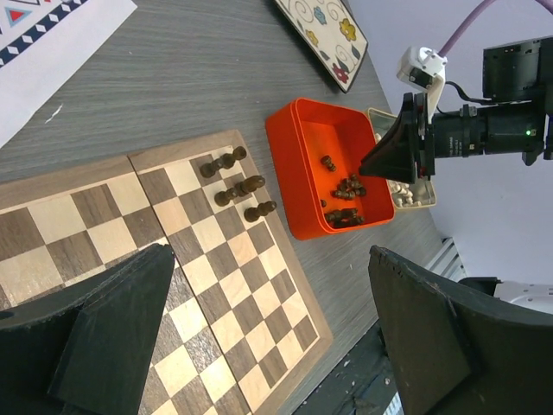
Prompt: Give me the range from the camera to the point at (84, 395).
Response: It's roughly 8.0cm from the lens.

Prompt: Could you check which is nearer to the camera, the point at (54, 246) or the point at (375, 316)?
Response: It looks like the point at (54, 246) is nearer.

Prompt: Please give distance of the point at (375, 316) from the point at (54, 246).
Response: Just about 44.8cm.

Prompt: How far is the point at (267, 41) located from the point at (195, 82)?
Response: 18.0cm

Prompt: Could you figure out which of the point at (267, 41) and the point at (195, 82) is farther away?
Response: Probably the point at (267, 41).

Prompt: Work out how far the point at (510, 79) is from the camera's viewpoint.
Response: Roughly 35.3cm.

